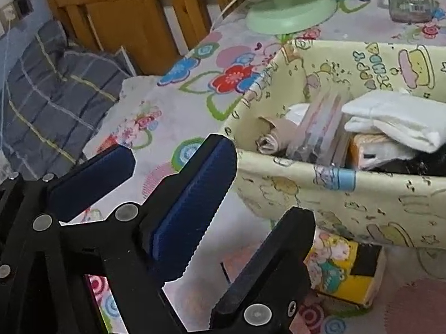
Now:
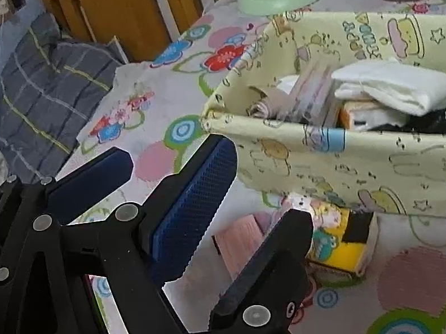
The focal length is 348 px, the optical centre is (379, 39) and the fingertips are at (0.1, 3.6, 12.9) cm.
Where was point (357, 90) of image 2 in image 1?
[367, 124]
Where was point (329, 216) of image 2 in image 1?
[337, 248]
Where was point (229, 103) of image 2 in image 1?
[238, 136]
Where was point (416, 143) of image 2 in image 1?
[426, 186]
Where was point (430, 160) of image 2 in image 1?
[439, 201]
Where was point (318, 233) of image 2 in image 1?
[326, 264]
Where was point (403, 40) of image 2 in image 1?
[414, 71]
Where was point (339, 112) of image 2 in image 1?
[349, 144]
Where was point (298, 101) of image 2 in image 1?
[308, 135]
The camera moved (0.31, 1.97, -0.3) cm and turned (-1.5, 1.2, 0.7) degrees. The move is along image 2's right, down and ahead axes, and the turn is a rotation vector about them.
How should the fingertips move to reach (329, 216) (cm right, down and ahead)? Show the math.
Same point in image 1: (337, 248)
Lens distortion: too large to triangulate
Depth by eye ≈ 22.8 cm
Right of the camera ≈ -3.7 cm
Down from the camera ≈ 12.9 cm
Offset = (right, down, depth) − fingertips = (-3.7, 12.9, 22.8) − (0.1, 3.6, 12.9) = (-3.8, 9.3, 9.9) cm
Would closing now pinch that exact spot? no
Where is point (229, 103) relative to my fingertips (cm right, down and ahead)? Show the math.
Same point in image 1: (238, 136)
Lens distortion: too large to triangulate
Depth by eye ≈ 24.8 cm
Right of the camera ≈ -11.5 cm
Down from the camera ≈ 5.0 cm
Offset = (right, down, depth) − fingertips = (-11.5, 5.0, 24.8) − (0.1, 3.6, 12.9) = (-11.6, 1.4, 11.9) cm
Would closing now pinch that exact spot? no
